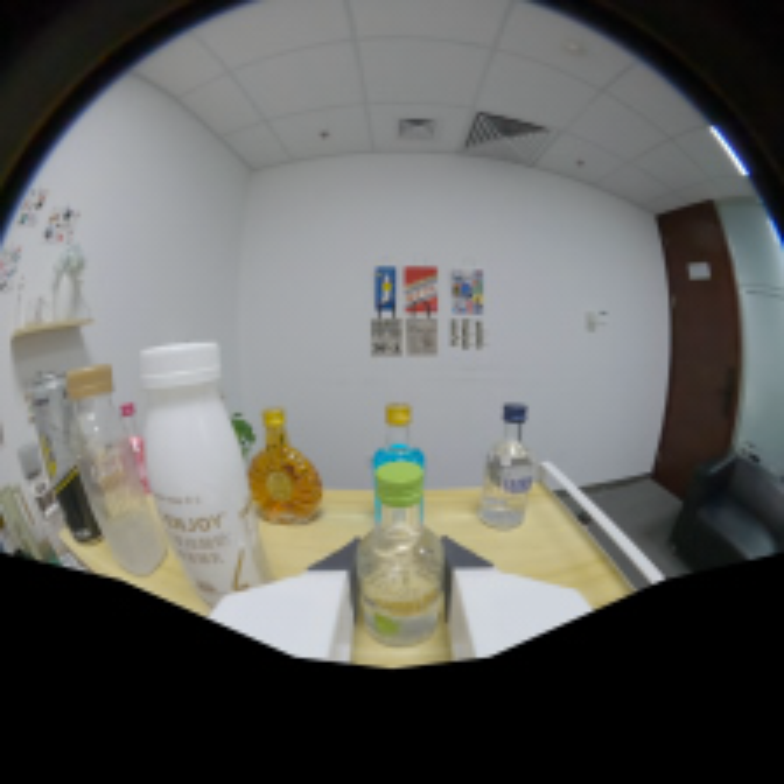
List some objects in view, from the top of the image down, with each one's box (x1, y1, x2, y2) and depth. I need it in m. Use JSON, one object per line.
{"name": "wall poster", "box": [402, 266, 438, 315], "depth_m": 1.821}
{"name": "wall poster", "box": [374, 266, 396, 318], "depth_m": 1.814}
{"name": "wall poster", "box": [452, 270, 483, 315], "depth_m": 1.819}
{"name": "wall poster", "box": [371, 318, 402, 357], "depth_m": 1.886}
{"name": "white plastic bottle", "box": [140, 343, 262, 606], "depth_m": 0.102}
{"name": "clear bottle tan cap", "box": [140, 343, 220, 388], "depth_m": 0.096}
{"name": "blue liquid bottle", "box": [371, 402, 427, 522], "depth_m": 0.215}
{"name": "clear bottle blue cap", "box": [504, 402, 528, 424], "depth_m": 0.209}
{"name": "amber glass bottle", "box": [248, 410, 322, 525], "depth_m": 0.222}

